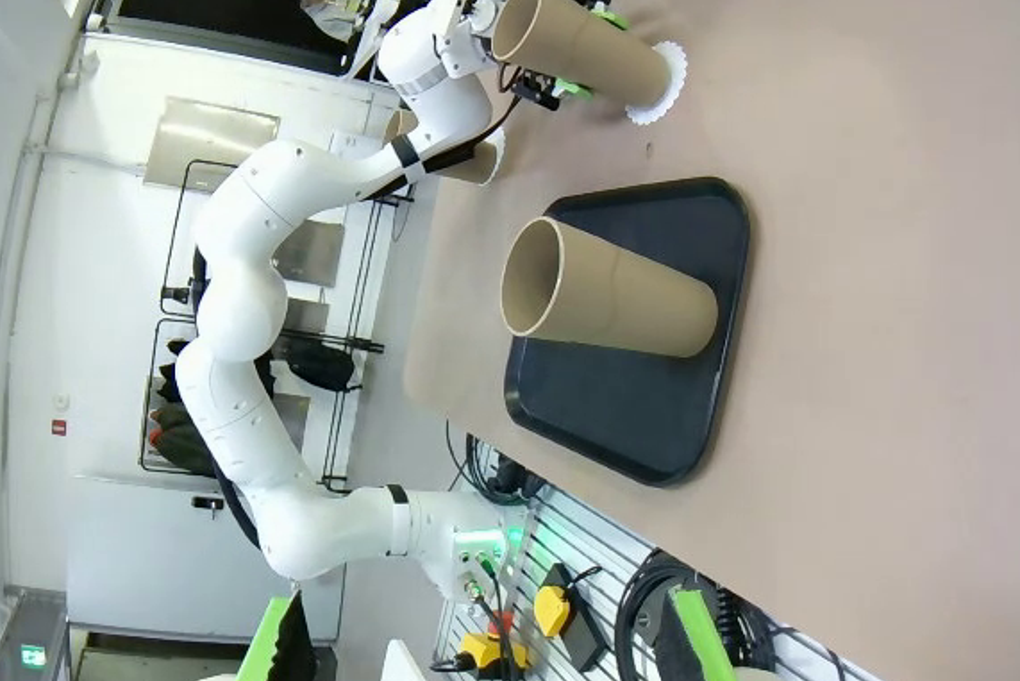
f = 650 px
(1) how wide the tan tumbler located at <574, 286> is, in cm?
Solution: 7.3 centimeters
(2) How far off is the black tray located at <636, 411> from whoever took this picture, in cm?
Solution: 57.0 centimeters
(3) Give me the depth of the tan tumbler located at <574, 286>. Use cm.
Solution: 41.4 centimeters
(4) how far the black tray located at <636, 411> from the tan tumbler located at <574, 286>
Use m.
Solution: 0.193 meters
